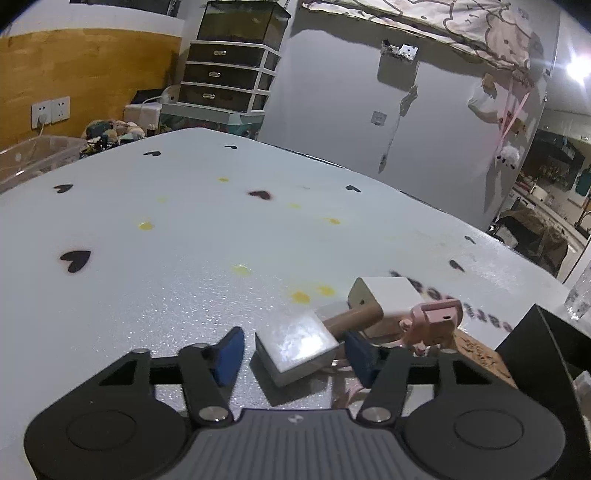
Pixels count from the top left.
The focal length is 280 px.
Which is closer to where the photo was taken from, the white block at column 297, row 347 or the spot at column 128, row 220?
the white block at column 297, row 347
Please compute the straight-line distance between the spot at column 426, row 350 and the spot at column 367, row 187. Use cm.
around 39.2 cm
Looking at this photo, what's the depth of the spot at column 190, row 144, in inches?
around 18.1 in
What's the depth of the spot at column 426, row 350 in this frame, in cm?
around 17.3 cm
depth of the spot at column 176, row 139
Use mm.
around 471 mm
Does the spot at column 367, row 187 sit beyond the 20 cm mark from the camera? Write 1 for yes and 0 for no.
1
